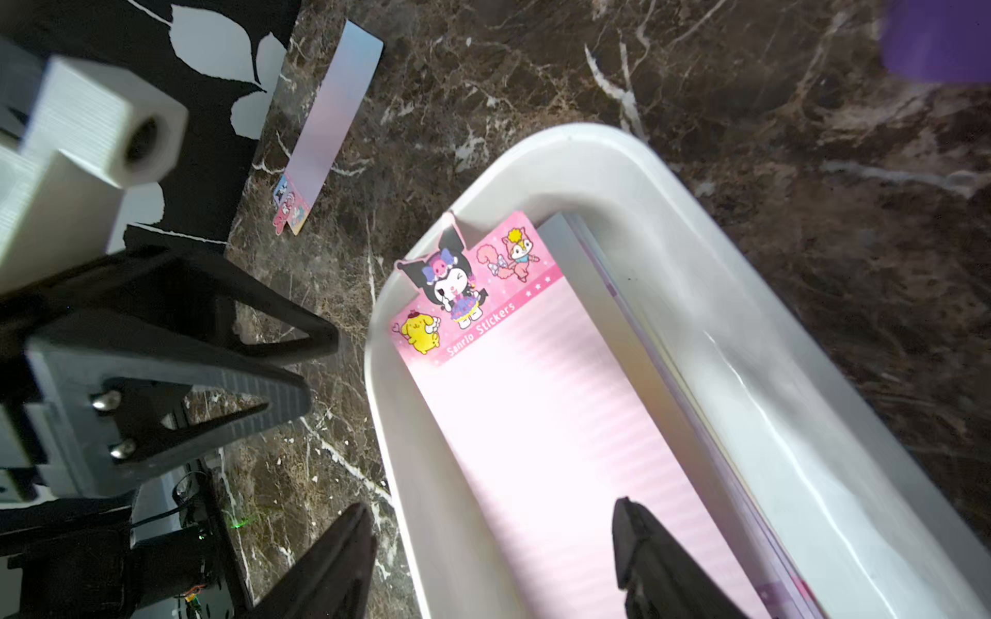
how much further forward from the fingertips to the stickers at pixel (537, 428)
60 millimeters
In this picture, the stickers at pixel (537, 428) are left of the gripper or right?
Right
